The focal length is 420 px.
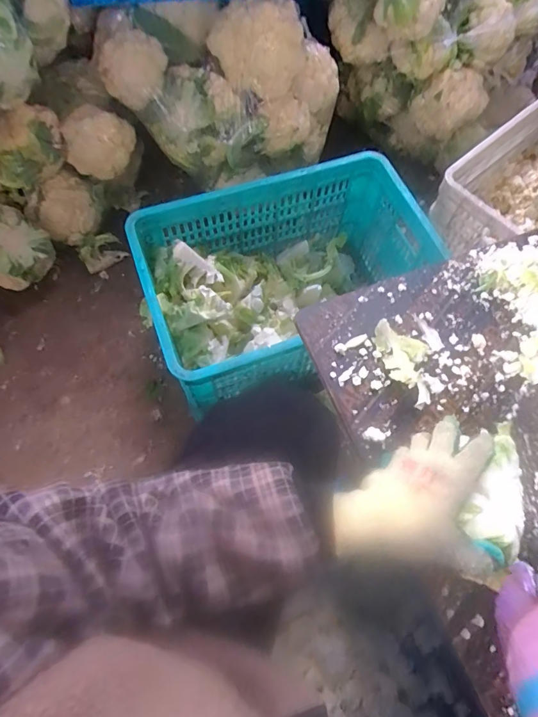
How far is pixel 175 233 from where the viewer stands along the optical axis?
85.9 cm

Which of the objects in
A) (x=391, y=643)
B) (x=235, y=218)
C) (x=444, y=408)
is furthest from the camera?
(x=235, y=218)

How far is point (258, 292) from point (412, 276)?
33.2cm

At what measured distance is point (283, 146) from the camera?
3.214 feet

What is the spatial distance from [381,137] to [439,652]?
122.2 cm

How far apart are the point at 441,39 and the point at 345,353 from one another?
780 mm

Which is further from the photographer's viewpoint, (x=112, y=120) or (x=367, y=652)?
(x=112, y=120)

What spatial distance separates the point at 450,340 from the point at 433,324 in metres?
0.031

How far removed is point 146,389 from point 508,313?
70.3 centimetres

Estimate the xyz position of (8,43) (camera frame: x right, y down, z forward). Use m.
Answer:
(-0.571, -0.690, 0.926)

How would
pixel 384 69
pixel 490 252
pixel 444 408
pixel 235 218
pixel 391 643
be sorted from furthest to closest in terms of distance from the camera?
pixel 384 69, pixel 235 218, pixel 391 643, pixel 490 252, pixel 444 408

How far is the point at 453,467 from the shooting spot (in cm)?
38.2

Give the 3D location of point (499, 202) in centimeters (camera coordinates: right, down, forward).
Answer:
(55.8, -37.7, 102.1)

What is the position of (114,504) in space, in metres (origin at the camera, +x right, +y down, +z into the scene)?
(-0.125, 0.118, 0.340)

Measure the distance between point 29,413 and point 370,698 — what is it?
0.879 m

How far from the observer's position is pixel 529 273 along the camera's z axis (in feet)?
1.986

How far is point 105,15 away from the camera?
98.9cm

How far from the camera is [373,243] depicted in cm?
96.4

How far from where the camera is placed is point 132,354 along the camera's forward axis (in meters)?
0.978

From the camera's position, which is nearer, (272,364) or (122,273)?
(272,364)

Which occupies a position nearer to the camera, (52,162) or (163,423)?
(163,423)

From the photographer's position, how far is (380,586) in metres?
0.697

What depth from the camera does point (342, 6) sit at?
3.036 ft
